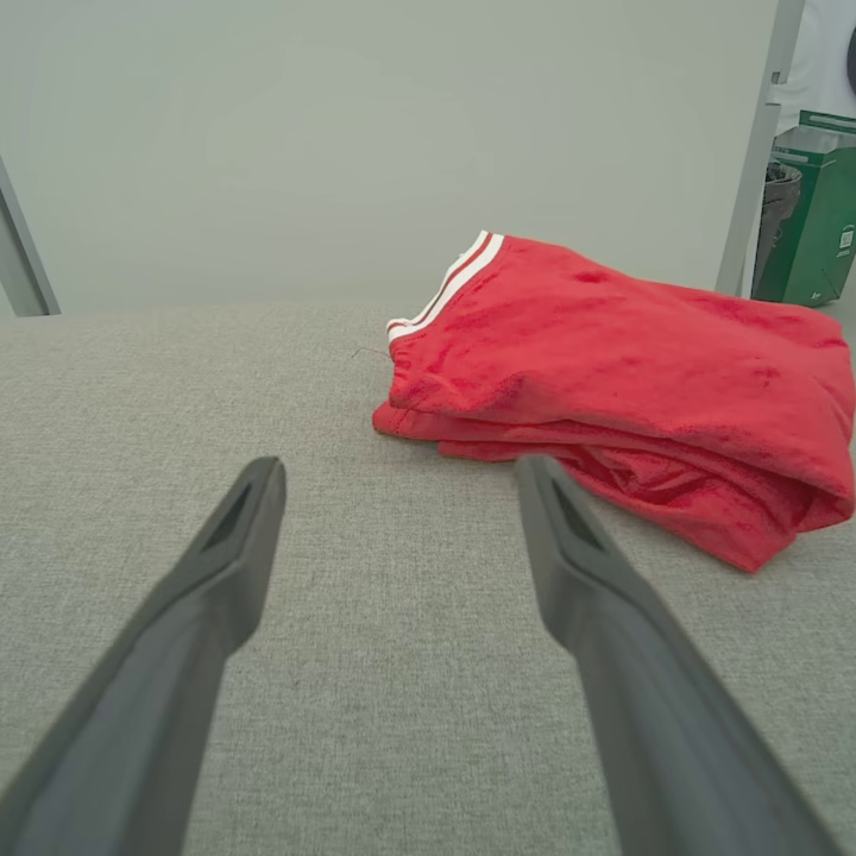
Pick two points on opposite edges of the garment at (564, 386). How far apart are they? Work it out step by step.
True size ≈ 18.7 cm
Edges: (390, 343), (851, 458)
Size in the image = √((851 − 390)² + (458 − 343)²) = 475 px
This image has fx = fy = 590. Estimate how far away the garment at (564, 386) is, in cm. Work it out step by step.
Depth = focal length × true size / size in the image = 590 × 18.7 / 475 = 23.2 cm
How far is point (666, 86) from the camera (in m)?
0.624
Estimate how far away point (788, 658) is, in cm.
19.6
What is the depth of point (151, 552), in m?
0.248
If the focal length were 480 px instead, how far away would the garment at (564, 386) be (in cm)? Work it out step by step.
Depth = focal length × true size / size in the image = 480 × 18.7 / 475 = 18.9 cm
